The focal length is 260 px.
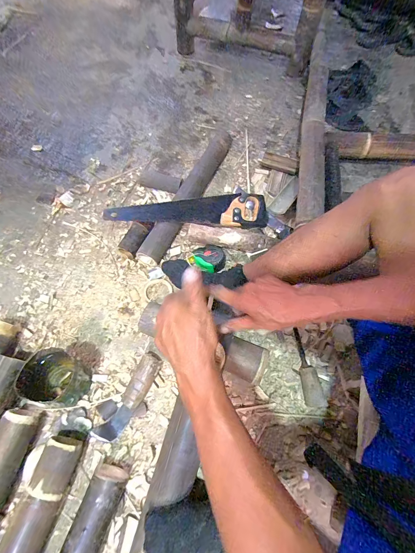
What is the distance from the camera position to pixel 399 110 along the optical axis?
0.943 m

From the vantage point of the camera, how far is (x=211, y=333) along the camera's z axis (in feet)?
1.067

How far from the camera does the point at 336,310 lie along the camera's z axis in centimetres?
34.2

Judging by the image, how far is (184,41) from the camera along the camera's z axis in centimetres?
108.9

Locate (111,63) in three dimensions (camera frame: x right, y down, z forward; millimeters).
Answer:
(-410, -909, 1091)

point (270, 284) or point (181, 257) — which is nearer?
point (270, 284)

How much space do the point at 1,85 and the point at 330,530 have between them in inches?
64.89

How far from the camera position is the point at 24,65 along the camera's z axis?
3.408 feet

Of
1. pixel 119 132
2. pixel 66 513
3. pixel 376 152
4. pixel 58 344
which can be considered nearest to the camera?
pixel 66 513

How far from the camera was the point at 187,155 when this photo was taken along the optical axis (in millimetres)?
897

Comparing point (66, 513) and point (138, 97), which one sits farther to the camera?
point (138, 97)

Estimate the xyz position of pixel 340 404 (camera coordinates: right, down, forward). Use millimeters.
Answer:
(294, 285, 566)

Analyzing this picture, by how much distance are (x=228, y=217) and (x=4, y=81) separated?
3.481 feet

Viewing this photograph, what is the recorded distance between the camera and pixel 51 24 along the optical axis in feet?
3.634

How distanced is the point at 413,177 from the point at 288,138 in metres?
0.655

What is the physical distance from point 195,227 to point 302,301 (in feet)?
1.374

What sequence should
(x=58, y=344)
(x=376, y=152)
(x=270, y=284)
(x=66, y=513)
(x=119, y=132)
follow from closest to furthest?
(x=270, y=284) < (x=66, y=513) < (x=58, y=344) < (x=376, y=152) < (x=119, y=132)

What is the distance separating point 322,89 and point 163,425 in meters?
1.098

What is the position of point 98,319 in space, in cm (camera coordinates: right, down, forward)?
(-27.7, 10.8, 64.6)

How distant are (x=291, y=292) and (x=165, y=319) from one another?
0.603 ft

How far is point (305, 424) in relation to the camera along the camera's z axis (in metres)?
0.554

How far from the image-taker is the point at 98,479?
18.10 inches

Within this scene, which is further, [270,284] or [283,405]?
[283,405]
